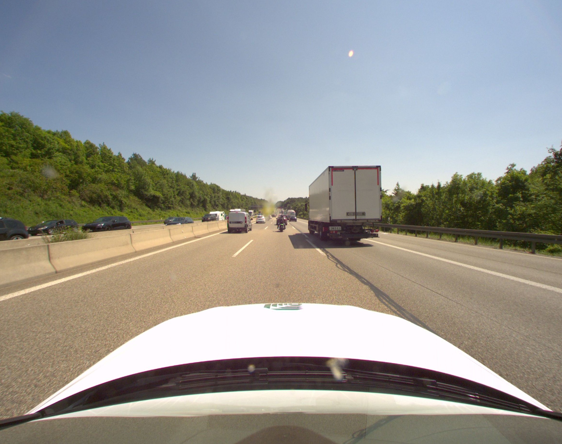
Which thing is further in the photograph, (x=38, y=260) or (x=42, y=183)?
(x=42, y=183)

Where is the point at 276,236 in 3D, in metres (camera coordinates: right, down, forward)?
(-0.32, 1.04, 16.79)

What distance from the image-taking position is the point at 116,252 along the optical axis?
8.87m

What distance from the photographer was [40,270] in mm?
6084

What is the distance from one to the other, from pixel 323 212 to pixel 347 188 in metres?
2.56

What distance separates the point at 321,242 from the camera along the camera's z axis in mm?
12923

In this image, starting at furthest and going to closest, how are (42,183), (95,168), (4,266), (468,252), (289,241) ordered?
(95,168) → (42,183) → (289,241) → (468,252) → (4,266)

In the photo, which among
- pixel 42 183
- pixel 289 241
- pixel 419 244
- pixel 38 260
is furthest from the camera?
pixel 42 183

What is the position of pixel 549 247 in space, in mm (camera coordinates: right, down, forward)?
(13373, 1238, 11728)

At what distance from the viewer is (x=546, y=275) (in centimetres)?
556

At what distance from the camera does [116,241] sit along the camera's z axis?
9147mm

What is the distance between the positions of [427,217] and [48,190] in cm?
5210

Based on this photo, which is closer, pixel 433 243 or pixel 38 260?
pixel 38 260

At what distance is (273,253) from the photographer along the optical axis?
30.8 ft

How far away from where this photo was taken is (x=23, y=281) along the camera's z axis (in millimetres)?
5613

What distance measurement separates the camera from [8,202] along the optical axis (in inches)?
1115

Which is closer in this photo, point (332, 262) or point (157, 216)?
point (332, 262)

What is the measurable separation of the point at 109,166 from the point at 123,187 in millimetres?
6106

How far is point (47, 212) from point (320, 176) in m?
40.3

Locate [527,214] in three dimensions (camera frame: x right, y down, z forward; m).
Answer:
(18.45, -0.55, 17.52)

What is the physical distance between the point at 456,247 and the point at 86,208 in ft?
170

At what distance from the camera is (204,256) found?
8.87 m

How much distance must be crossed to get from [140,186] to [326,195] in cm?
6021
